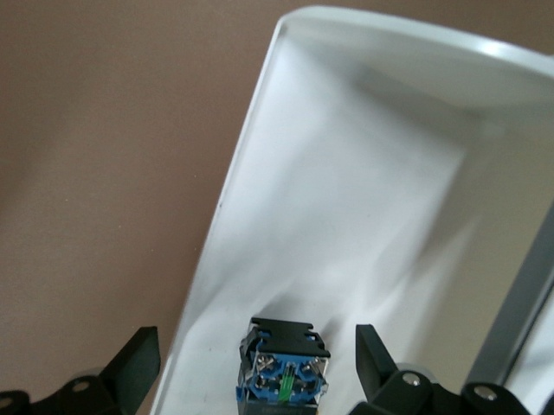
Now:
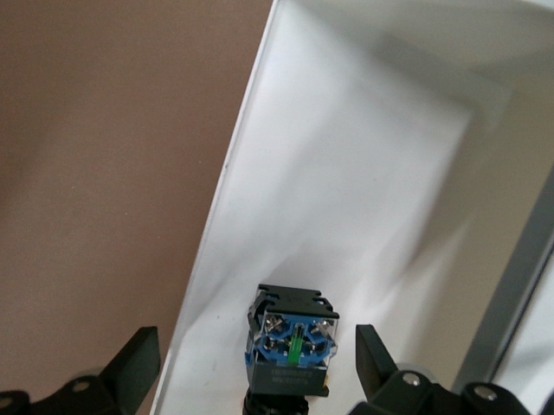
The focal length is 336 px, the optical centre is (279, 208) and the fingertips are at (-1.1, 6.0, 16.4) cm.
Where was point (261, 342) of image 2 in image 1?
[252, 381]
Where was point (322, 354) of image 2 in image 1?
[313, 392]
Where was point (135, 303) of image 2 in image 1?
[127, 315]
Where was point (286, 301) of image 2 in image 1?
[278, 338]
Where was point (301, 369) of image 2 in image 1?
[292, 407]
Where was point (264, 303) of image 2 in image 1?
[256, 340]
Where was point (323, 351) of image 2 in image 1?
[314, 389]
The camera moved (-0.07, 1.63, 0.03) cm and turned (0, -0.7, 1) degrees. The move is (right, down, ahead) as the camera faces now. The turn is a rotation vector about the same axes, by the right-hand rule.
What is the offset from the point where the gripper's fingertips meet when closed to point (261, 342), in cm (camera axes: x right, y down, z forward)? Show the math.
In image 1: (252, 381)
Lens distortion: small
With the camera's turn undone = (252, 381) rotated by (0, 0.7, -1) degrees = (259, 381)
Shift in y = 381 − 342 = 39 px
Pixels from centre = 381 − 208 = 173 px
Depth = (focal length × move down − pixels from centre × move ahead) / shift = (336 × 1.63 − 173 × 0.03) / 39 = (547.68 − 5.19) / 39 = 542.49 / 39 = 13.9 cm
Right of the camera = (x − centre x) × depth / focal length = (261 − 279) × 13.9 / 336 = -0.7 cm
Down from the camera = (y − centre y) × depth / focal length = (342 − 208) × 13.9 / 336 = 5.5 cm
From the fingertips = (right, down, depth) − fingertips = (-0.7, 5.5, 13.9) − (-1.1, 6.0, 16.4) = (0.4, -0.5, -2.5) cm
If I closed now, would that point be between the fingertips? yes
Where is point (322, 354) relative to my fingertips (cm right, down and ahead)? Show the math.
In image 1: (313, 392)
Lens distortion: small
With the camera's turn undone = (313, 392) rotated by (0, 0.7, -1) degrees = (320, 392)
Shift in y = 392 − 354 = 38 px
Pixels from centre = 392 − 208 = 184 px
Depth = (focal length × move down − pixels from centre × move ahead) / shift = (336 × 1.63 − 184 × 0.03) / 38 = (547.68 − 5.52) / 38 = 542.16 / 38 = 14.3 cm
Right of the camera = (x − centre x) × depth / focal length = (322 − 279) × 14.3 / 336 = 1.8 cm
Down from the camera = (y − centre y) × depth / focal length = (354 − 208) × 14.3 / 336 = 6.2 cm
From the fingertips = (right, down, depth) − fingertips = (1.8, 6.2, 14.3) − (-1.1, 6.0, 16.4) = (2.9, 0.2, -2.1) cm
If I closed now, would that point be between the fingertips? maybe
